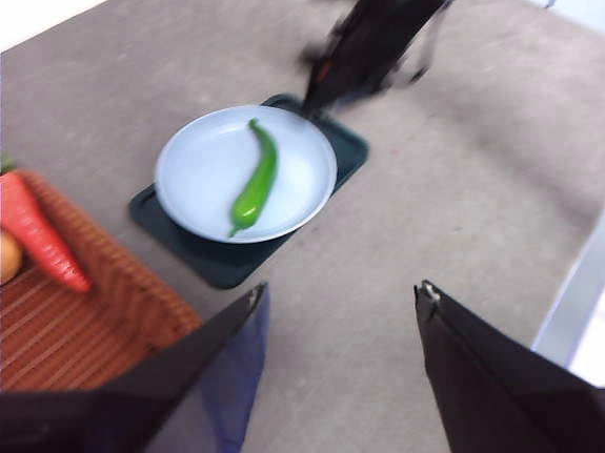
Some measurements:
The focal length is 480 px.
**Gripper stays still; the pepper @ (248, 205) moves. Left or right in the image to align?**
right

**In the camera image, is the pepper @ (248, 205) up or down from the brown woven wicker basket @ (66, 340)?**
up

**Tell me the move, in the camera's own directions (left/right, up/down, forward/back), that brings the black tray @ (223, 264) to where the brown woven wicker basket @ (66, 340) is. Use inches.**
5.0 inches left, 2.4 inches down, 2.6 inches back

